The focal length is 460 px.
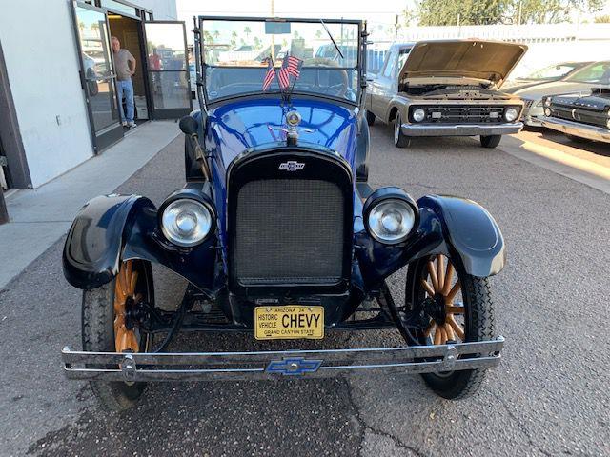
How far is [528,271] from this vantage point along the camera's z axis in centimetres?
387

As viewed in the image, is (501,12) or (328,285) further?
(501,12)

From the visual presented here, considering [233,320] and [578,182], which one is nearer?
[233,320]

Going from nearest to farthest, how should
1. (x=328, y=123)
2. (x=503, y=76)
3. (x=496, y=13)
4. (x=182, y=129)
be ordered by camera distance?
(x=328, y=123) < (x=182, y=129) < (x=503, y=76) < (x=496, y=13)

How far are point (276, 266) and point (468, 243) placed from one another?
941 mm

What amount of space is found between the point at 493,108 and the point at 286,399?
7060 millimetres

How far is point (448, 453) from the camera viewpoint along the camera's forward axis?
2141mm

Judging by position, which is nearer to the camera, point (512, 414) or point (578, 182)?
point (512, 414)

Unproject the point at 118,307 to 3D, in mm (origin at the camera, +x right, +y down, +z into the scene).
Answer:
(-932, 394, 2318)

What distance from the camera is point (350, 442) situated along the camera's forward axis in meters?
2.21

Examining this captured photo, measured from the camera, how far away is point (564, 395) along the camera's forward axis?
8.17 ft

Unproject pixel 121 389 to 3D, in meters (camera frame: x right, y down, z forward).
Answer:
(-0.88, 0.78, 2.23)

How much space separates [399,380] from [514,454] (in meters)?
0.68

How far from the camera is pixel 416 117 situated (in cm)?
796

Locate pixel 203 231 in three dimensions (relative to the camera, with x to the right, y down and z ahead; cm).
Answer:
(-49, 2, 223)

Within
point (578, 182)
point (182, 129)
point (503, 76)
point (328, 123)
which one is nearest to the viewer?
point (328, 123)

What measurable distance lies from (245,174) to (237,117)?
44.7 inches

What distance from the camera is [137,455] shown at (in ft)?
6.92

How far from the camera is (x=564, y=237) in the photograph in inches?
181

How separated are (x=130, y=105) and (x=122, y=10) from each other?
1903 mm

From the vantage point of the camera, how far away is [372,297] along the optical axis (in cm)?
253

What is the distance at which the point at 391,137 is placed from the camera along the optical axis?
32.2ft

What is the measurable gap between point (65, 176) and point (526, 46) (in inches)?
296
